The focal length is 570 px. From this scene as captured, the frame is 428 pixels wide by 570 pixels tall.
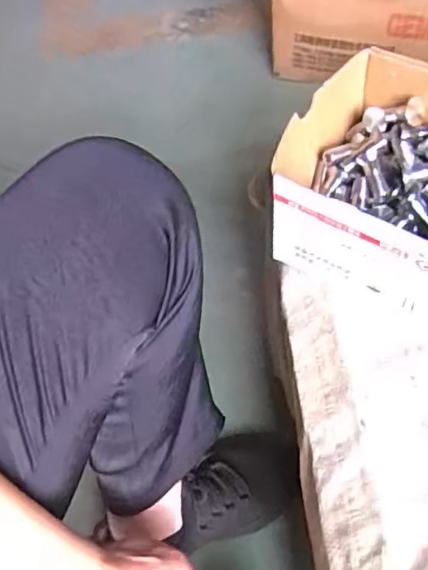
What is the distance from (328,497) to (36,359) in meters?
0.20

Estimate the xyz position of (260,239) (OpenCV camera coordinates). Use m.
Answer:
(0.072, -0.066, 0.882)

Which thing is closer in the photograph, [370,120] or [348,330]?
[348,330]

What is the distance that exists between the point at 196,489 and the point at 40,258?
0.29 m

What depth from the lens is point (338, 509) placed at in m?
0.33

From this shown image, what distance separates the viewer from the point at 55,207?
1.262ft

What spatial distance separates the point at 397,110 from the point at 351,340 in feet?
0.60

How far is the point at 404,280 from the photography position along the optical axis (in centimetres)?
36.5

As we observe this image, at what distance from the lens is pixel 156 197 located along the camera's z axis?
0.38 m

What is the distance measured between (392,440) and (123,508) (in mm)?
273

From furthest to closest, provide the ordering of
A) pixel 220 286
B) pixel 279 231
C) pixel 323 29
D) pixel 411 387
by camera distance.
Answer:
1. pixel 323 29
2. pixel 220 286
3. pixel 279 231
4. pixel 411 387

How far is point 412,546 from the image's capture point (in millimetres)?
306

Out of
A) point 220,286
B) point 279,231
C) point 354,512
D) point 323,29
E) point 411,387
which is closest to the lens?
point 354,512

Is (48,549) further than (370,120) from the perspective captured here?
No

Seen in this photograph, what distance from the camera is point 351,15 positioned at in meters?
0.94

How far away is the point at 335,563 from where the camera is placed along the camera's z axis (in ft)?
1.05

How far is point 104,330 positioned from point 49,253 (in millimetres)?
59

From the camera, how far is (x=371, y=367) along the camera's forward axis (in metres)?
0.37

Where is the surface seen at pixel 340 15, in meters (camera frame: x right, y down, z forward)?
(0.198, -0.409, 0.937)

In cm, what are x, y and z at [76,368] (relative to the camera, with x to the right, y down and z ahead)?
(-8.8, 5.5, 36.8)

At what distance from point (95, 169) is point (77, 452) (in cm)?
19.0

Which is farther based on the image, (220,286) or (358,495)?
(220,286)

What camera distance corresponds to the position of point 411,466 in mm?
334
